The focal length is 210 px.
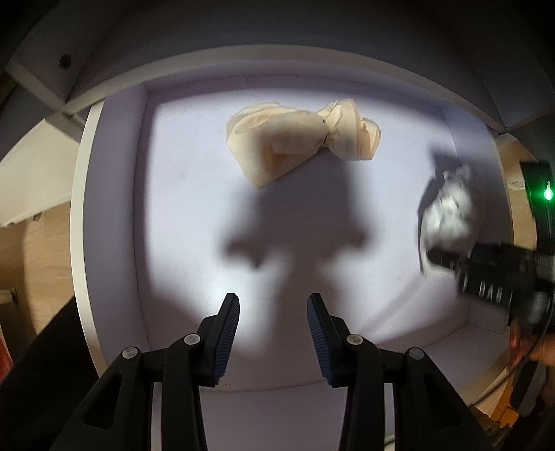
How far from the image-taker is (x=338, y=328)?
0.08 metres

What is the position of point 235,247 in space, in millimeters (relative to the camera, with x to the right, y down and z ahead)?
(-29, 5, 164)

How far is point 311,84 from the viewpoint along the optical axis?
0.543 ft

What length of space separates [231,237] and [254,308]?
0.06 metres

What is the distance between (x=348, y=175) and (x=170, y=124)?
6.46 inches

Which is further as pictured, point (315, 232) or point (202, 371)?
point (315, 232)

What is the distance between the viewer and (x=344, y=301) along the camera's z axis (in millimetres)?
172

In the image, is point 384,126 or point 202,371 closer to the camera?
point 202,371

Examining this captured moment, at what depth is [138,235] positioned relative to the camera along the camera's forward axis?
158 millimetres

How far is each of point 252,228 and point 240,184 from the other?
3.6cm

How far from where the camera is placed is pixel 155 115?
0.508 ft

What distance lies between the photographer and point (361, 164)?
16.8 centimetres

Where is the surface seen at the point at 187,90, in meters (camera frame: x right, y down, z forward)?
(-0.083, -0.148, 0.157)

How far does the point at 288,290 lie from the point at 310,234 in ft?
0.16

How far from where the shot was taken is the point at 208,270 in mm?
163

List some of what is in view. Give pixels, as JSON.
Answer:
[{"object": "white drawer", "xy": [114, 208]}, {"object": "knotted cream cloth", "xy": [298, 139]}]

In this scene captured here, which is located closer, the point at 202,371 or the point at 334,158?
the point at 202,371

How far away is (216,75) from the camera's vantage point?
156mm
